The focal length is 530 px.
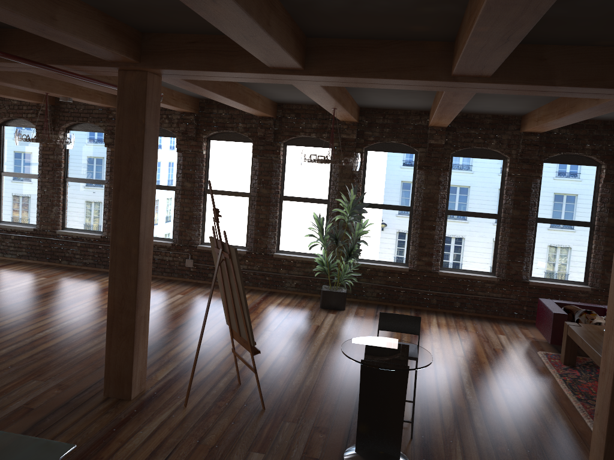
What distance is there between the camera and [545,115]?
711 cm

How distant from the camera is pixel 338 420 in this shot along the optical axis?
4950mm

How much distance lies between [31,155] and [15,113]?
2.81 feet

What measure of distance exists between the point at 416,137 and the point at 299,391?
5.04 meters

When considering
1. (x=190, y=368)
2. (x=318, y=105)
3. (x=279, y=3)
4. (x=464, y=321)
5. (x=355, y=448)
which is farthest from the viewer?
(x=318, y=105)

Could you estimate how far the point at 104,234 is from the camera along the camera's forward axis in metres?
10.3

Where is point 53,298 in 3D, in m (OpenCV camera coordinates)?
(-3.91, 1.44, 8.19)

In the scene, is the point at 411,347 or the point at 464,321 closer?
the point at 411,347

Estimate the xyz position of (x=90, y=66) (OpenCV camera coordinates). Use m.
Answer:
(-1.94, -1.25, 4.78)

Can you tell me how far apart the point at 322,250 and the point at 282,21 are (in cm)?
599

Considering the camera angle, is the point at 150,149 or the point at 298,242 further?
the point at 298,242

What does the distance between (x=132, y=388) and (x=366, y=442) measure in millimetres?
2267

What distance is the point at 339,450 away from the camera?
4418mm

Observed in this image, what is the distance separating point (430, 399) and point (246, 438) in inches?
81.6

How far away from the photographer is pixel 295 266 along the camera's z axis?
31.4ft

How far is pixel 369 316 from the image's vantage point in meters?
8.49

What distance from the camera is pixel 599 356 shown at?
224 inches

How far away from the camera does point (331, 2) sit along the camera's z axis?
3387 millimetres

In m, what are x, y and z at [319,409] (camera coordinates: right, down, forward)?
(0.12, 1.98, 5.14)

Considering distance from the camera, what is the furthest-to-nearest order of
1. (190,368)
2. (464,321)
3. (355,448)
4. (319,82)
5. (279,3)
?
1. (464,321)
2. (190,368)
3. (319,82)
4. (355,448)
5. (279,3)

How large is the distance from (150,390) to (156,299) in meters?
3.40

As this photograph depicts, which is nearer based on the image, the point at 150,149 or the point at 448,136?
the point at 150,149

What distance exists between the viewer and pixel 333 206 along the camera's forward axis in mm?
9419
